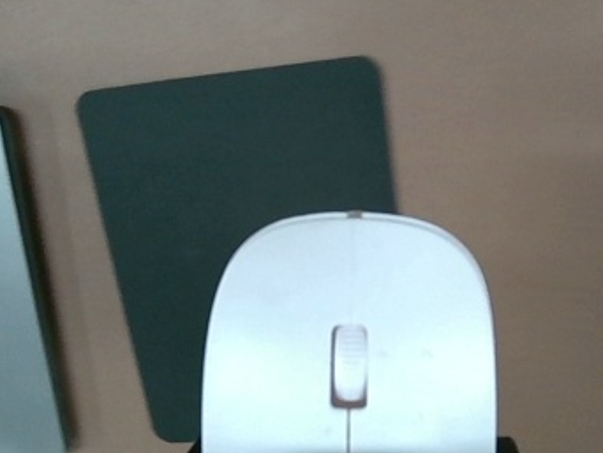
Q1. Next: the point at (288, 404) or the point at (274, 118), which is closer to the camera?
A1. That would be the point at (288, 404).

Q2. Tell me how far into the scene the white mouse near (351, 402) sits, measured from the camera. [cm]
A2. About 12.9 cm from the camera.

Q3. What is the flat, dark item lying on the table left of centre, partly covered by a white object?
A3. It is a dark green mouse pad.

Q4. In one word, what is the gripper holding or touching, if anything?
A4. Mouse

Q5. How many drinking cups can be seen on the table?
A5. None

